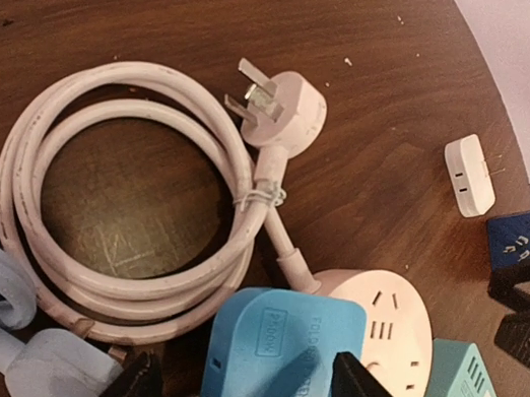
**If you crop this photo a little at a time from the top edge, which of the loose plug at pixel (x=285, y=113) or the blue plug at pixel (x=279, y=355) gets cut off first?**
the loose plug

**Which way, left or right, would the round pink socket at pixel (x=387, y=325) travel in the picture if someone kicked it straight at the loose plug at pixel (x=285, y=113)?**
left

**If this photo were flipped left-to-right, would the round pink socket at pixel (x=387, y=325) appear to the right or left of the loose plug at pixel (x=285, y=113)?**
left

